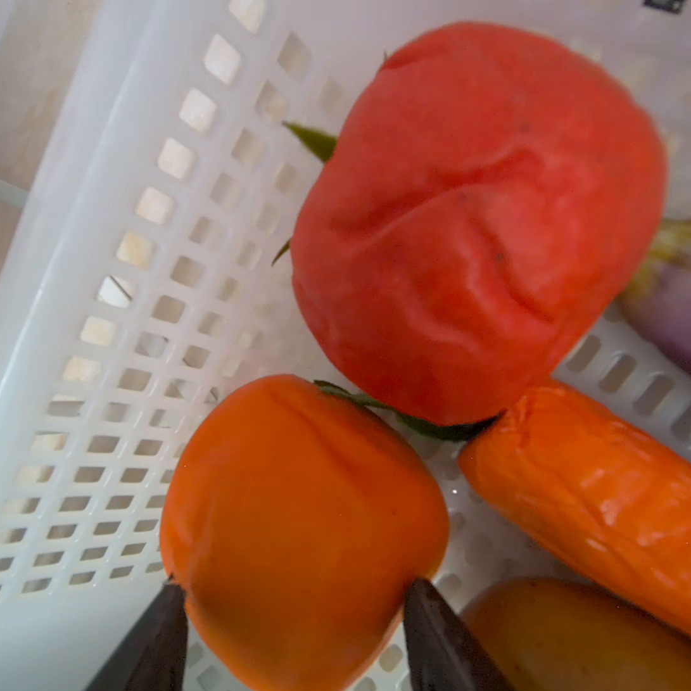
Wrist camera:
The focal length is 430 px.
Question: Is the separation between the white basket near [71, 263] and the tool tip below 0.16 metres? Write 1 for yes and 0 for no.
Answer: 1

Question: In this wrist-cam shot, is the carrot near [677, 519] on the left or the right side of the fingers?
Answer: right

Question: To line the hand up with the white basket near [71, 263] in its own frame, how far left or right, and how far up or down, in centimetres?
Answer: left by 4.6, up by 6.4

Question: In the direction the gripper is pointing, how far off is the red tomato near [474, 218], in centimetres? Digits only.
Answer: 0.6

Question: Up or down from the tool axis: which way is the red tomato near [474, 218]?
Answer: up

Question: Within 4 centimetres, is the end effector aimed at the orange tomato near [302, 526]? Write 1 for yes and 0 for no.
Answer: 1

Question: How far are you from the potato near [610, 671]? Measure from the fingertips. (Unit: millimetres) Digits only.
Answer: 63

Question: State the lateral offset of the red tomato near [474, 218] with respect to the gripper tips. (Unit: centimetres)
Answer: right by 2.9

